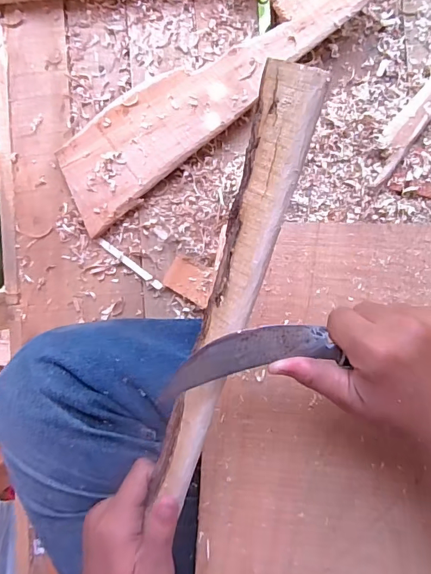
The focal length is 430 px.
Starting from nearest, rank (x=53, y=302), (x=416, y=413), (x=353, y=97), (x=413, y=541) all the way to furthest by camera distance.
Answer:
1. (x=416, y=413)
2. (x=413, y=541)
3. (x=353, y=97)
4. (x=53, y=302)

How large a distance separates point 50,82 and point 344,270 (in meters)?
0.489

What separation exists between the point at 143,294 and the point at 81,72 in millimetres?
316

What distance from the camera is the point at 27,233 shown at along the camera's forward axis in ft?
1.954

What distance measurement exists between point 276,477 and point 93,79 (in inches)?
21.02

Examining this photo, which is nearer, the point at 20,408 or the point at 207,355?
the point at 207,355

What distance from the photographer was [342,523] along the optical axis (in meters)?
0.336

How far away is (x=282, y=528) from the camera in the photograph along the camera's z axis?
1.124 ft

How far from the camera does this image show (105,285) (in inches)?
22.99

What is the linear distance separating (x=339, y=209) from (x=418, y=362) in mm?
328

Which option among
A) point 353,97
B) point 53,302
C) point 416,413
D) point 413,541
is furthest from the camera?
point 53,302

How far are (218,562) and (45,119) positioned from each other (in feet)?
1.814

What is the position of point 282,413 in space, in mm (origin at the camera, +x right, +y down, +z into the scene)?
(54, 97, 343)

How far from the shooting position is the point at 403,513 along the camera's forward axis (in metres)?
0.328

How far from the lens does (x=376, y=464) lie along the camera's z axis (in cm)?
32.9

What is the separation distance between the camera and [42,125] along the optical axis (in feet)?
1.912

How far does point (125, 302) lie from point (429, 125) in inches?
17.80

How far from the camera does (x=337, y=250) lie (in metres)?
0.337

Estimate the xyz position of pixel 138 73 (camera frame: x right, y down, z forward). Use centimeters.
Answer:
(-10.4, -29.2, 55.8)

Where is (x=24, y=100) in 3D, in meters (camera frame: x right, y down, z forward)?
(-0.263, -0.261, 0.585)

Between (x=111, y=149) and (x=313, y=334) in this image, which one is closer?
(x=313, y=334)

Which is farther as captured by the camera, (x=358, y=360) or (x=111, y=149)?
(x=111, y=149)

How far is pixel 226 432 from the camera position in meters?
0.349
